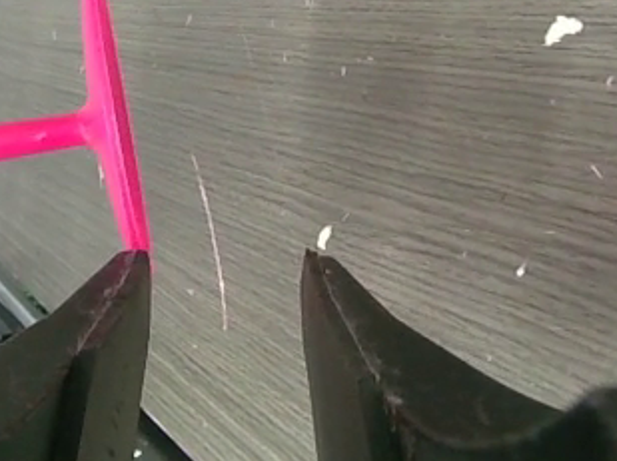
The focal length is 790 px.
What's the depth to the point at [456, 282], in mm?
Depth: 228 mm.
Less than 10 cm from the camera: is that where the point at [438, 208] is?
nope
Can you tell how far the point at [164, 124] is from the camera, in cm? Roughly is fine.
Estimated at 36 cm.
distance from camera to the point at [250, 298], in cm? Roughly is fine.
31 cm from the camera.
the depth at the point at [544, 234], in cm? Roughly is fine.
That's 21 cm.
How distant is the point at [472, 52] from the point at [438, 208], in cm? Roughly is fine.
roughly 5 cm
